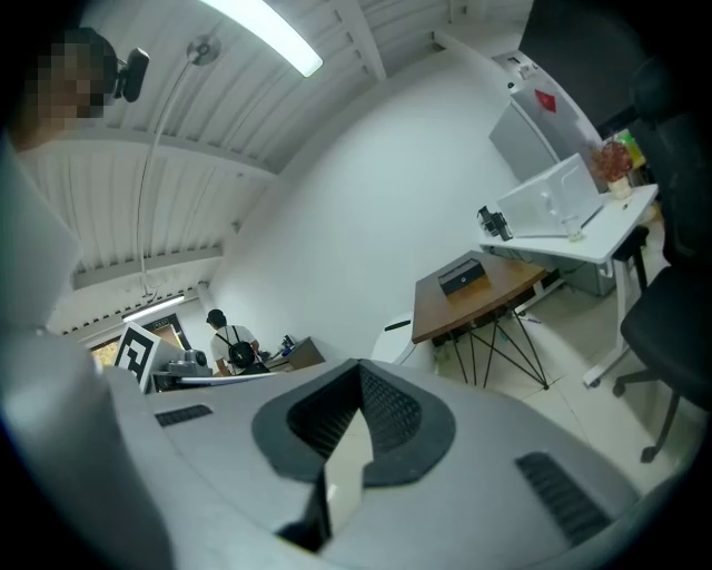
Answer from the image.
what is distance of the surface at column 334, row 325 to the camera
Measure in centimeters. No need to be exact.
203cm
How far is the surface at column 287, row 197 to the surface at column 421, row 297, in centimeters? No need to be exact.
187cm
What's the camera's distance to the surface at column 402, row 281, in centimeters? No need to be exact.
161cm
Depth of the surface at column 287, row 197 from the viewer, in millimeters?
1839mm
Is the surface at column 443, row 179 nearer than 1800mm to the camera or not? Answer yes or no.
yes
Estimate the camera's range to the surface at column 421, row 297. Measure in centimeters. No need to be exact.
107cm
